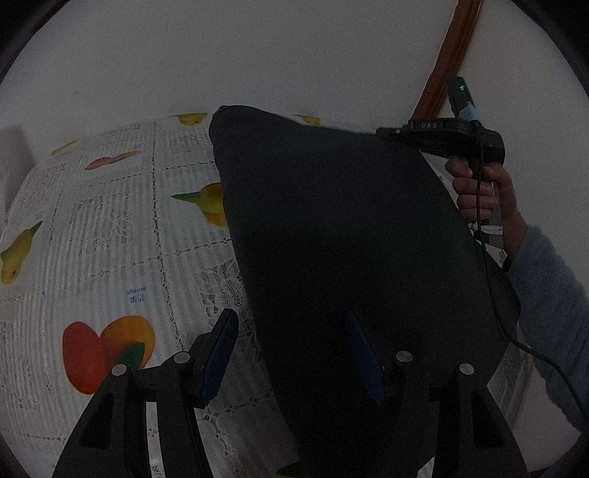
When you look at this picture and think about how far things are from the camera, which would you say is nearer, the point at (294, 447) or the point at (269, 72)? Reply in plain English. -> Pretty sure it's the point at (294, 447).
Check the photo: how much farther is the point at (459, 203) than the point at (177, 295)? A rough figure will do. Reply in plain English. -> Just about 62 mm.
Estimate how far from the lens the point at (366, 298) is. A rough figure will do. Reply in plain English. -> Looks like 128 mm.
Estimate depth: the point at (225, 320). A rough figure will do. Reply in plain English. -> The point at (225, 320) sits about 102 mm away.
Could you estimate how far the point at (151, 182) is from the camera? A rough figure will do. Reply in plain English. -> Approximately 199 mm.
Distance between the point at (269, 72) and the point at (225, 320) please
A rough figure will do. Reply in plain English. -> About 436 mm apart.
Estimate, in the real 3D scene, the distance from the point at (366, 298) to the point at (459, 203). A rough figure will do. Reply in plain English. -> Around 189 mm, point to point.
